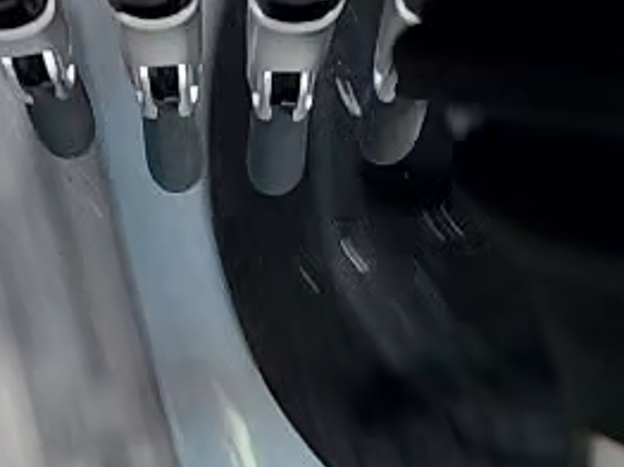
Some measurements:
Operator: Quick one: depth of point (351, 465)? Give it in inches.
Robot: 18.7
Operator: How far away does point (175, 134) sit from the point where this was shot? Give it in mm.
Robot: 169
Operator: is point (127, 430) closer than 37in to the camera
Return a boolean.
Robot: true
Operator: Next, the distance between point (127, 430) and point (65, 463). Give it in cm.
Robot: 6.6
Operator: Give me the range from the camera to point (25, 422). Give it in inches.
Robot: 24.3
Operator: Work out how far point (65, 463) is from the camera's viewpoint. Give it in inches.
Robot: 25.1
